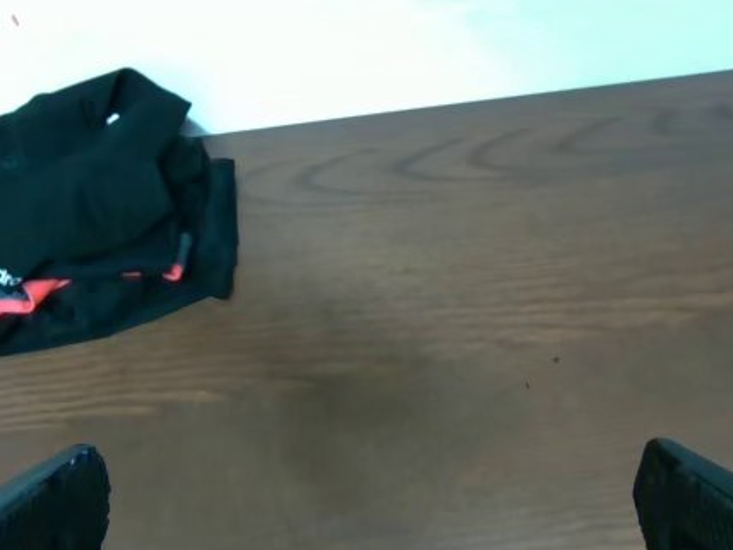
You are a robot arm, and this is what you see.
<question>Distance, the point at (x=429, y=139) to the point at (x=562, y=381) in meters? Round it.</question>
<answer>0.33 m</answer>
<question>Distance, the point at (x=598, y=374) to the point at (x=538, y=468) in meters? Round it.</question>
<answer>0.11 m</answer>
<question>Distance, the point at (x=346, y=74) to the point at (x=351, y=256) in meters? Round it.</question>
<answer>0.23 m</answer>
<question>Ranking the point at (x=351, y=256) and the point at (x=538, y=468) by distance from the camera, which comes out farther?</question>
<answer>the point at (x=351, y=256)</answer>
<question>How far does the point at (x=346, y=74) lie from the point of view of this shot in meters? Round it.</question>
<answer>0.65 m</answer>
